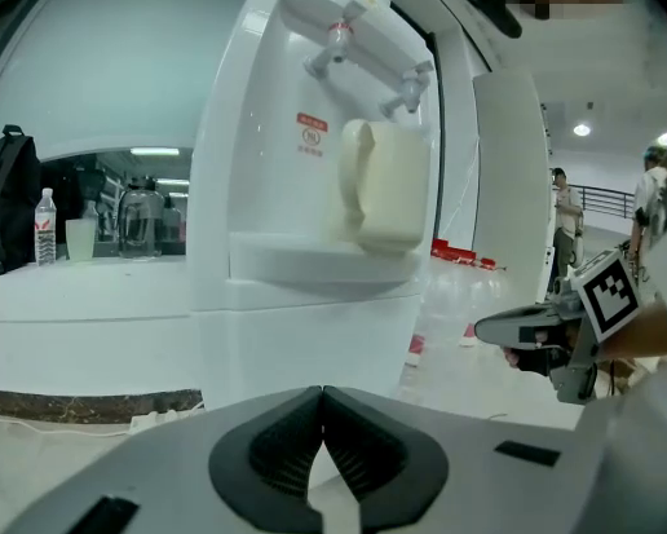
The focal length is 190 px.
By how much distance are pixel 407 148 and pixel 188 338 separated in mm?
484

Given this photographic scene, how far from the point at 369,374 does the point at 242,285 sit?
19.9cm

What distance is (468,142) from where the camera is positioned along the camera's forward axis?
106.1 centimetres

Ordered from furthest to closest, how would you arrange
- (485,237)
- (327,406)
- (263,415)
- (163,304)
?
(485,237)
(163,304)
(327,406)
(263,415)

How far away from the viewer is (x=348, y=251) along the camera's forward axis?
14.4 centimetres

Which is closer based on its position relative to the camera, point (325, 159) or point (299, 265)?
point (299, 265)

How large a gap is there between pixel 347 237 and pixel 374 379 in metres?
0.206

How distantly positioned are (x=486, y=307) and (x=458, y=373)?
30.8 centimetres

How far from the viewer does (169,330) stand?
31.6 centimetres

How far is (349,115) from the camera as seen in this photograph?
0.649 feet

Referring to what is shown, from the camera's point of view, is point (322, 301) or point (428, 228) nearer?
point (322, 301)

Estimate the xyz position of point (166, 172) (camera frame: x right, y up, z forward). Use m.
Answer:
(-0.610, 0.370, 0.555)

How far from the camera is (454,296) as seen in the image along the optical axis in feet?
1.557

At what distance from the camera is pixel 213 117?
0.104m

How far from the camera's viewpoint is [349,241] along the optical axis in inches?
5.60

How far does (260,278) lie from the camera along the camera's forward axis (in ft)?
0.448

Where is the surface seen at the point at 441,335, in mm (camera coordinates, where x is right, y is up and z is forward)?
(299, -182, 483)

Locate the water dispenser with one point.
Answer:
(291, 126)
